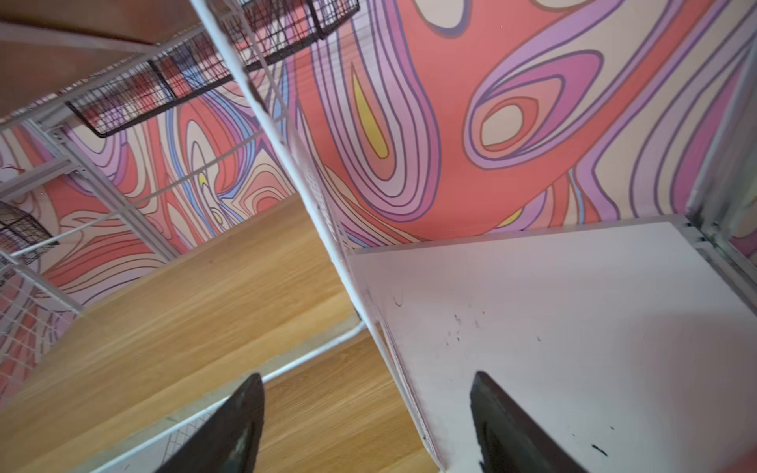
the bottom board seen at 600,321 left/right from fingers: Right: 297 mm
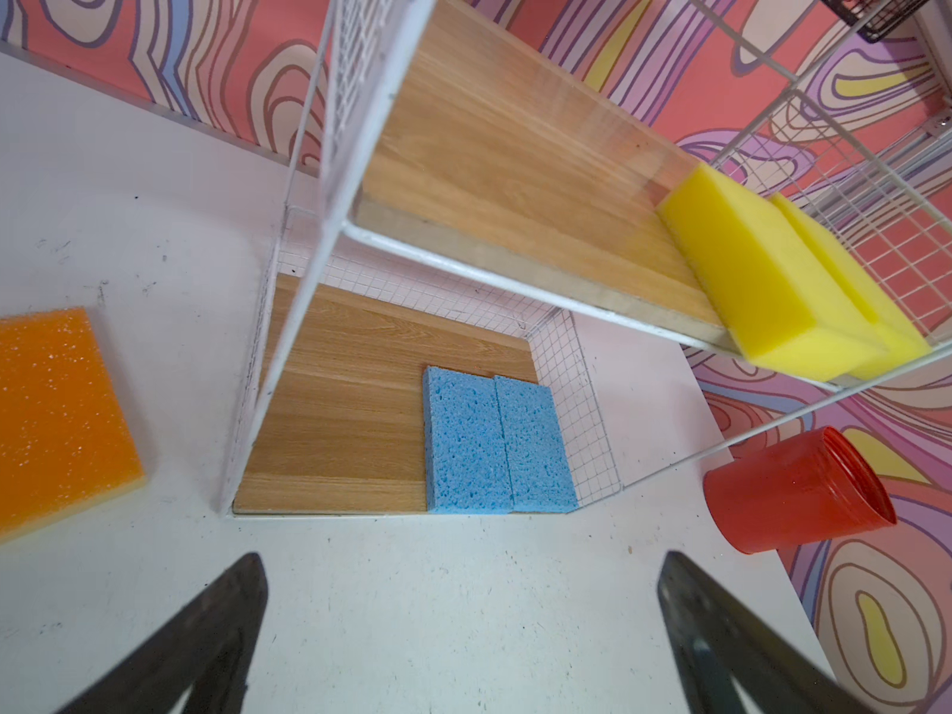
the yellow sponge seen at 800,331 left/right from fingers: Right: 121 mm
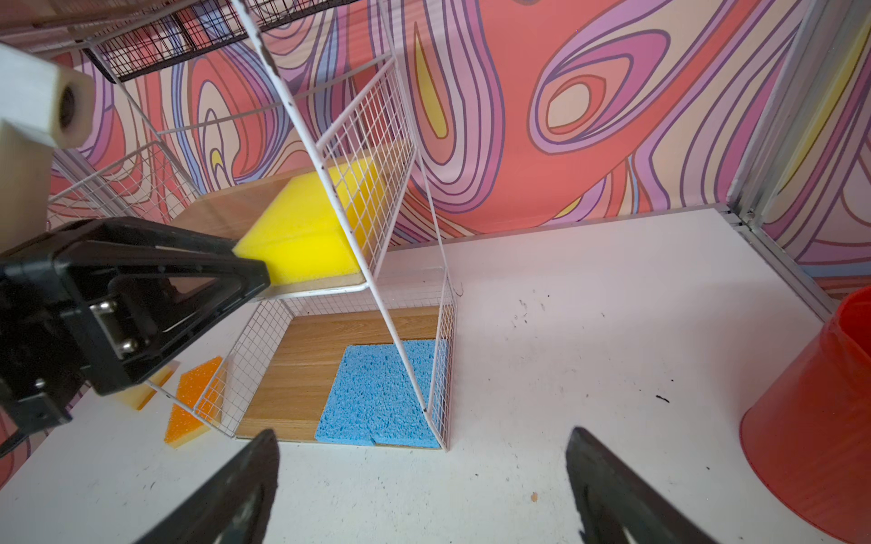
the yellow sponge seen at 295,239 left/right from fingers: Left: 66 mm
